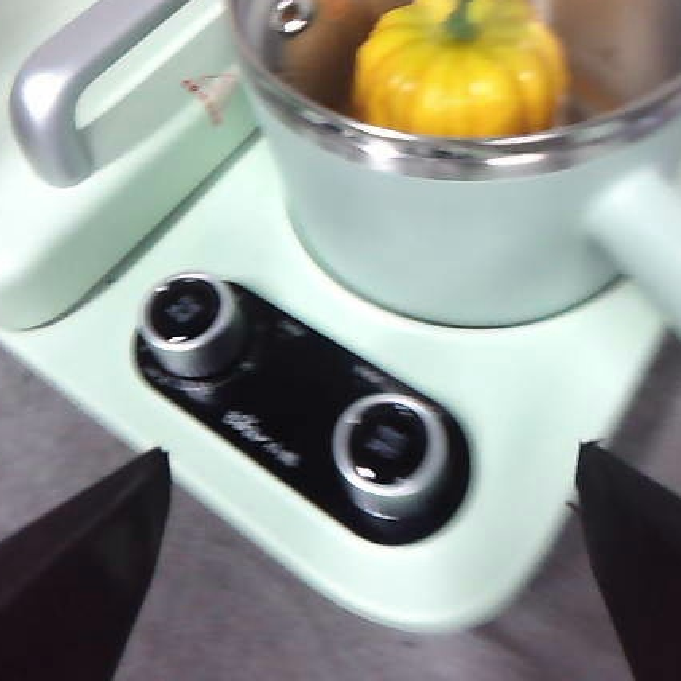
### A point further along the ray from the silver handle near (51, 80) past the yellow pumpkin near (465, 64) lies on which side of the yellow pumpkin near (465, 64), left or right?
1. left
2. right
2

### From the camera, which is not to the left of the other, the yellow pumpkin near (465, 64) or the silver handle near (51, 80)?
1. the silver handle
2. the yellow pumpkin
2

